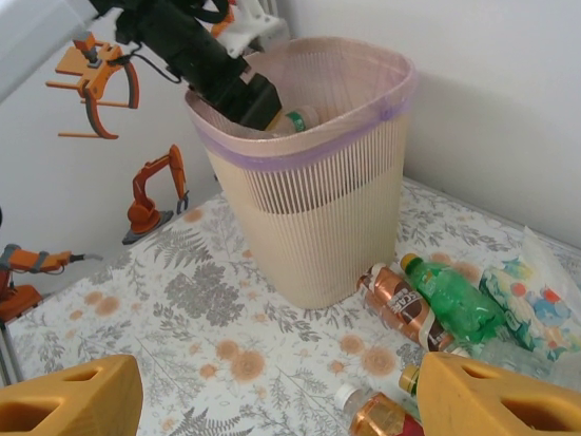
The photo places the spot at 225,241 at a depth of 0.76 metres.
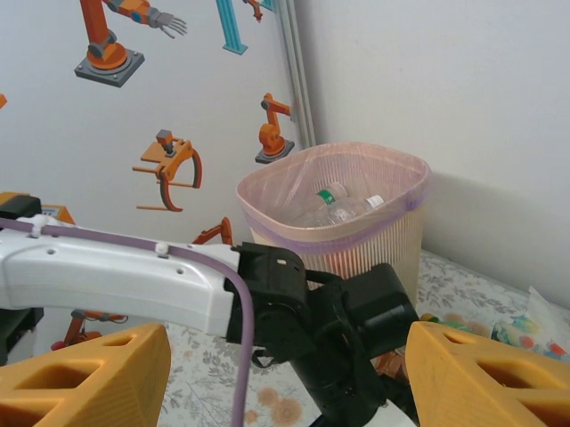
The photo places the spot at 455,323 at a depth of 0.61 metres.
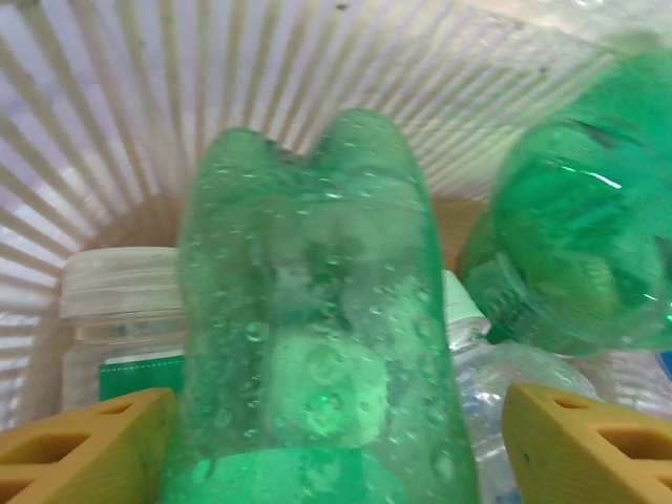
The photo places the spot at 603,456 at a depth of 0.06 metres.
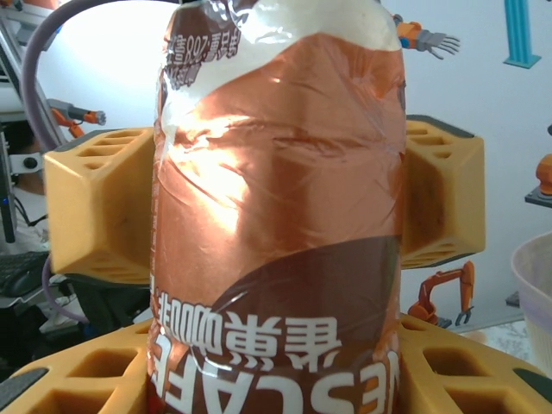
The photo places the spot at 377,263 at a depth of 0.06 metres.
